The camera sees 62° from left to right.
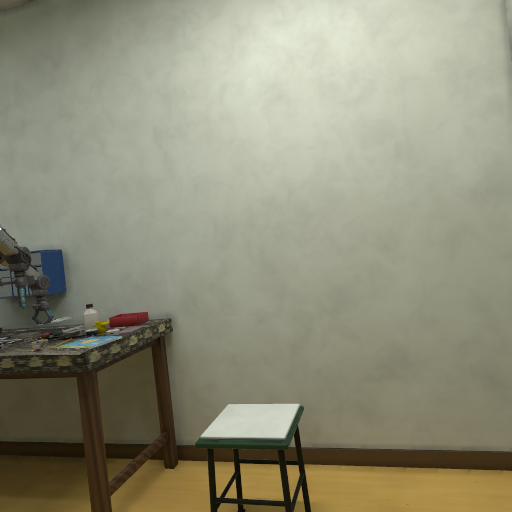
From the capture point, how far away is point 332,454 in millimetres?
2053

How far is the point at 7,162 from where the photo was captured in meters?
2.504

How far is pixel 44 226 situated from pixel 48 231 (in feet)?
0.129

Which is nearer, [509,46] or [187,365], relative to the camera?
[509,46]

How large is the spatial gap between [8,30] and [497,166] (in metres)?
2.702

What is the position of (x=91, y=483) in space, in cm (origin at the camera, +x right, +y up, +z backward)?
(-63.1, -87.2, -164.0)

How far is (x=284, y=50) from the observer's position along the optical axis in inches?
80.74

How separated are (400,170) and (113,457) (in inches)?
84.02

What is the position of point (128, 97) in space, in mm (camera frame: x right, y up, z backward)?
(-680, 845, -2280)

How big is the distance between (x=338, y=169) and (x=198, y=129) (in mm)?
743

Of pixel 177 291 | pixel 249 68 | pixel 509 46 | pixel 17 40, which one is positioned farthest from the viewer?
pixel 17 40

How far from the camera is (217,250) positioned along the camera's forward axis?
218.0 centimetres

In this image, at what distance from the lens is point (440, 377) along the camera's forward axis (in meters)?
1.922

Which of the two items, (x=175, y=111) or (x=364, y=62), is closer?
(x=364, y=62)

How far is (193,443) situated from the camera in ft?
7.406

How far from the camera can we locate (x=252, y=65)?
209.5 cm

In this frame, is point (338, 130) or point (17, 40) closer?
point (338, 130)

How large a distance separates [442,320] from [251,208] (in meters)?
1.026

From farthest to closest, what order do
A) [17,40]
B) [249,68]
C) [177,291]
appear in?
[17,40], [177,291], [249,68]

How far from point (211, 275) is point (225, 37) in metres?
1.191

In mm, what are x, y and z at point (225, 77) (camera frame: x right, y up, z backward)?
(-152, 891, -2134)

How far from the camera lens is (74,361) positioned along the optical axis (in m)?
1.577

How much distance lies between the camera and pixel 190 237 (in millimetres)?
2217
